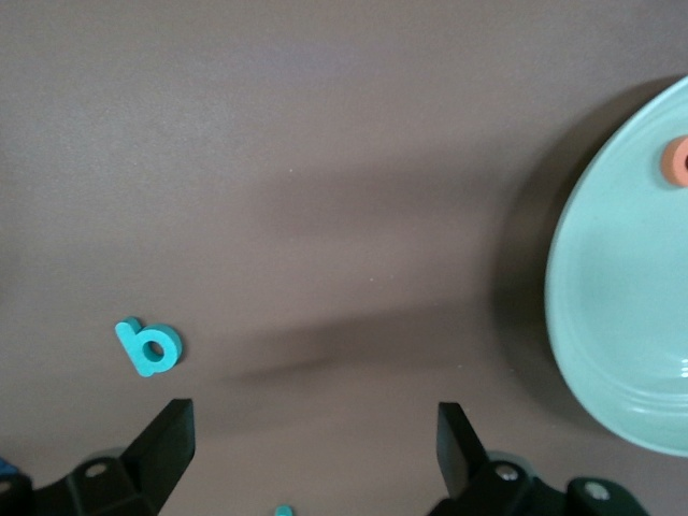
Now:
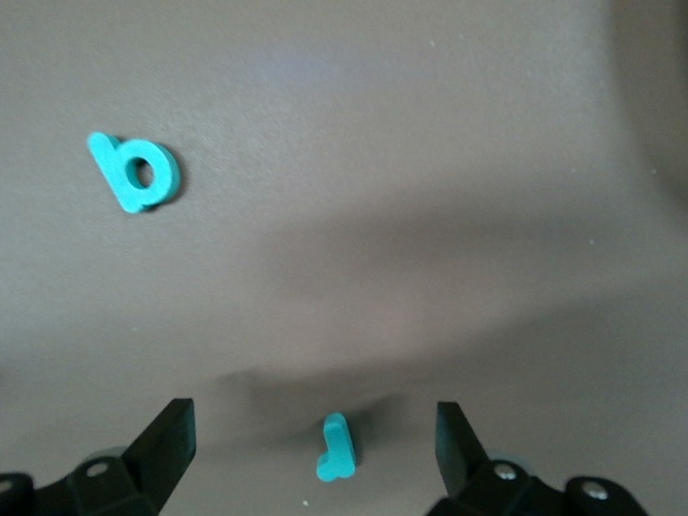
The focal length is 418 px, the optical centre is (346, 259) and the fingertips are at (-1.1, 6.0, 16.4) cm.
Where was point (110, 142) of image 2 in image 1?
[131, 327]
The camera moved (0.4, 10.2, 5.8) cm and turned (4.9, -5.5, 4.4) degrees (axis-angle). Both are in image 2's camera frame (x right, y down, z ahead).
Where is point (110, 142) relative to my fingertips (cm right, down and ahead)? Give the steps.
In image 1: (131, 327)
Lens distortion: small
Without the rotation = (131, 327) rotated by (-4.9, 5.5, -4.4) degrees = (183, 375)
Disparity in y = 375 - 142 = 233 px
Pixels from centre = 375 - 259 = 116 px
Depth = (focal length * move down - pixels from centre * move ahead) / disparity = (418 * 10.2 - 116 * 5.8) / 233 = (4263.6 - 672.8) / 233 = 3590.8 / 233 = 15.4 cm
Right of the camera = (x - centre x) * depth / focal length = (110 - 346) * 15.4 / 418 = -8.7 cm
Down from the camera = (y - centre y) * depth / focal length = (142 - 259) * 15.4 / 418 = -4.3 cm
From the fingertips = (right, down, depth) - fingertips = (-8.7, -4.3, 15.4) - (-1.1, 6.0, 16.4) = (-7.6, -10.3, -1.0) cm
Between the fingers? no
